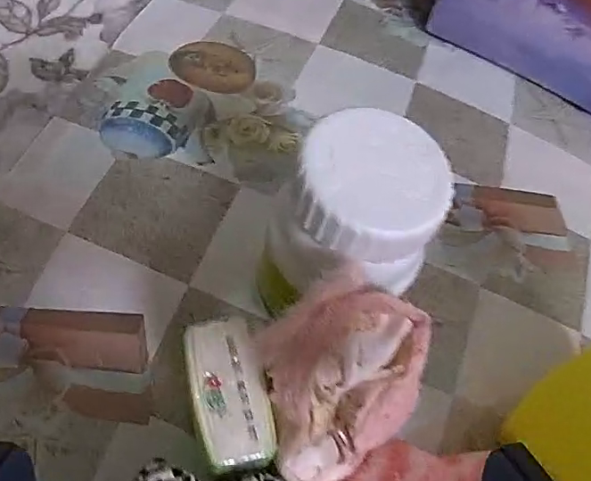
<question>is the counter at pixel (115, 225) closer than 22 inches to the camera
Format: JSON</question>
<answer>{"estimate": true}</answer>
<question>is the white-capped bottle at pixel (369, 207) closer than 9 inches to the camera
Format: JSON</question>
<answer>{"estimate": true}</answer>
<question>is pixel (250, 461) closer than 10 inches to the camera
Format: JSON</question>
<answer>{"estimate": true}</answer>
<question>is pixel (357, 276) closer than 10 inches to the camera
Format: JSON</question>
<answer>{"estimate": true}</answer>
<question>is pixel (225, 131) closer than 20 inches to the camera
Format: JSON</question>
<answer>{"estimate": true}</answer>
